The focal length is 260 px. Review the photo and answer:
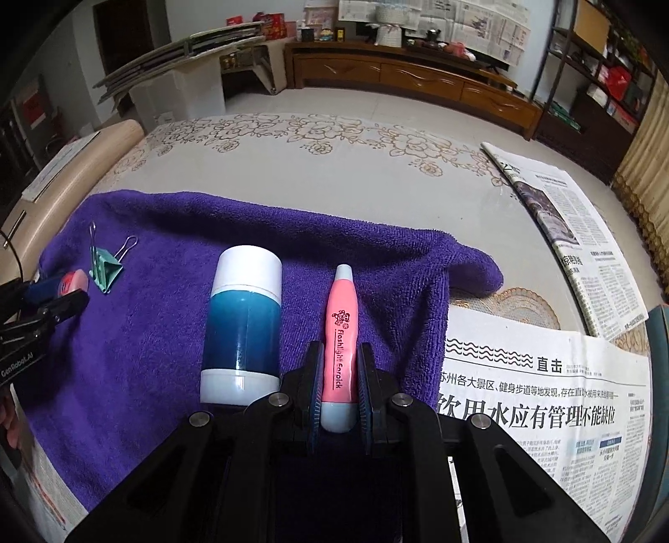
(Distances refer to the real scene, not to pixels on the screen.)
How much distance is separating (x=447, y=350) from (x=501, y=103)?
6.340 feet

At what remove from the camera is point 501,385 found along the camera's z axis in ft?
0.40

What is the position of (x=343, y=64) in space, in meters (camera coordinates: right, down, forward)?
(0.030, -1.483, 1.263)

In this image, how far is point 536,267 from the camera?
0.551ft

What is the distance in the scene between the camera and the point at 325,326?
5.05 inches

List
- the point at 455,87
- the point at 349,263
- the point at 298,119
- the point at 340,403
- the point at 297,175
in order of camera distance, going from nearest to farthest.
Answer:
the point at 340,403 → the point at 349,263 → the point at 297,175 → the point at 298,119 → the point at 455,87

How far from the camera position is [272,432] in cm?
6.2

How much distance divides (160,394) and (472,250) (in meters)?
0.19

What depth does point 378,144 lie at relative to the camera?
24.5 centimetres

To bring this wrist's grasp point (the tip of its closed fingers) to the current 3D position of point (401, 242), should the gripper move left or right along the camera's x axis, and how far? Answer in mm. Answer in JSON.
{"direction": "right", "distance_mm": 30}

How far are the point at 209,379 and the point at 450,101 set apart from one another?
1944mm

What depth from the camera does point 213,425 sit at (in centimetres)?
6.0

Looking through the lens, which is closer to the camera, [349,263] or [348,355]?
[348,355]

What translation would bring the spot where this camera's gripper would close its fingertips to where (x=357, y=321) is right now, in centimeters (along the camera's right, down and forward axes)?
(0.8, -1.8, 0.0)

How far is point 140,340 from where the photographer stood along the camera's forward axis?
0.13 metres

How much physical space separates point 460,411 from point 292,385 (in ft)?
0.31

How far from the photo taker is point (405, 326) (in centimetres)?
12.2

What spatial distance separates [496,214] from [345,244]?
15.8cm

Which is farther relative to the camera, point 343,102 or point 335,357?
point 343,102

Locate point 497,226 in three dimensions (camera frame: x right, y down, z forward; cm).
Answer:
(13.7, -5.1, 18.9)

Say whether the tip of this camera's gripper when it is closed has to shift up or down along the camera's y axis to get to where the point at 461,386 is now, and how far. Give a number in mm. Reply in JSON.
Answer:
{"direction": "down", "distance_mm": 20}

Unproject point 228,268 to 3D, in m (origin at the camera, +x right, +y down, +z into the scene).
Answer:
(-0.052, -0.008, 0.113)

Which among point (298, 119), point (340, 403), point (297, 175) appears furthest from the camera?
point (298, 119)

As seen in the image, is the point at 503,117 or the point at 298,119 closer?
the point at 298,119

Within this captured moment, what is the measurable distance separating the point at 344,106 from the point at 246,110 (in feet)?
2.02

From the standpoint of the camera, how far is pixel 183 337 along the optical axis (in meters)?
0.13

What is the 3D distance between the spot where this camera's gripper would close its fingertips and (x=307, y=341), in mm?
19
